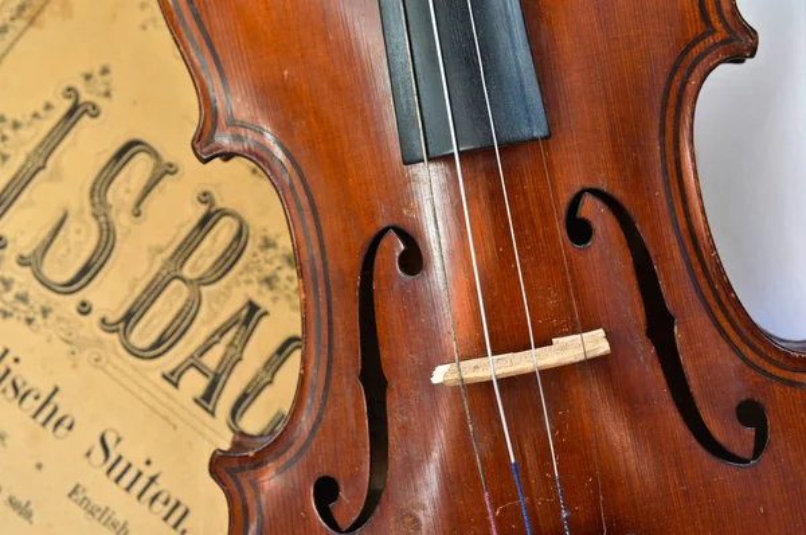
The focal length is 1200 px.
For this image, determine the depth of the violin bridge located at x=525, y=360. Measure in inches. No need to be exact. 11 in
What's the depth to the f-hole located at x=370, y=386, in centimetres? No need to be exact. 29 cm
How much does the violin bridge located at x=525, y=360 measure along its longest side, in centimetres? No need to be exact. 4 cm
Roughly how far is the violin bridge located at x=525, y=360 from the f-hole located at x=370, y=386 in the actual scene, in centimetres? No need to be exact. 4 cm
